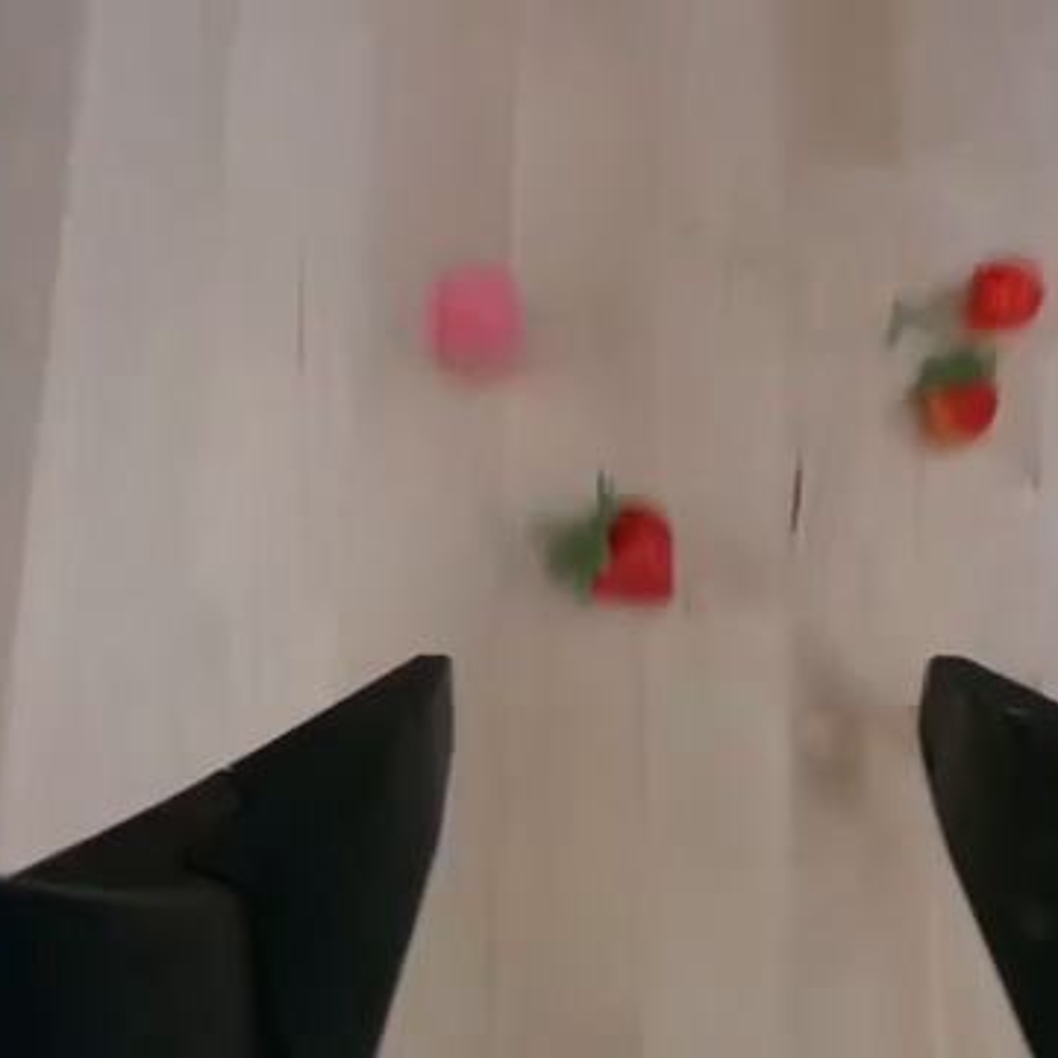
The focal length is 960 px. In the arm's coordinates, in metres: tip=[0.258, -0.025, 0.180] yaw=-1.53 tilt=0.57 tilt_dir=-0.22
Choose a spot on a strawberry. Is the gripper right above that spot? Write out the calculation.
Strawberry: at (609, 548)
Spot straight below the gripper: (517, 725)
Gap right in the picture ≈ 0.024 m
Gap up in the picture ≈ 0.052 m
Picture right, in the arm's axes = (cos(yaw), sin(yaw)) = (cos(-1.53), sin(-1.53)) = (0.041, -0.999)
Picture up, in the arm's axes = (-sin(yaw), cos(yaw)) = (0.999, 0.041)
Move = gap right * picture right + gap up * picture up = 0.024 * (0.041, -0.999) + 0.052 * (0.999, 0.041) = (0.053, -0.022) m
Target = tip + move = (0.258, -0.025) + (0.053, -0.022) = (0.311, -0.047) m
Length of the move = sqrt(0.053^2 + (-0.022)^2) = 0.057 m
Lined up (within 0.02 m)? 0.057 >= 0.02, so no
